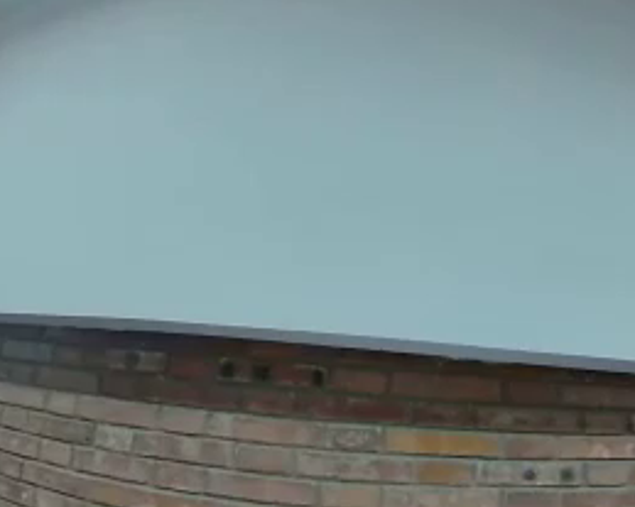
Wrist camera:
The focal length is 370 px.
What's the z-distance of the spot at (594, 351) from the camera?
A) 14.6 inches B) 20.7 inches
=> B
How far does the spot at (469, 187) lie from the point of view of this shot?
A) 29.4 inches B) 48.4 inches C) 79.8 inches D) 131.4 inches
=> A
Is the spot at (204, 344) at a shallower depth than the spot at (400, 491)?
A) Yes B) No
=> B
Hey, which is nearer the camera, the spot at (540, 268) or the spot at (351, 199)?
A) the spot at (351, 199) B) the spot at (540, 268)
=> B
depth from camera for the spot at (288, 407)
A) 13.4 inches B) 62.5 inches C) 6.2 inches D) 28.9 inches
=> D
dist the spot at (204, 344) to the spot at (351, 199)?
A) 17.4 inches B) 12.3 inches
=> A
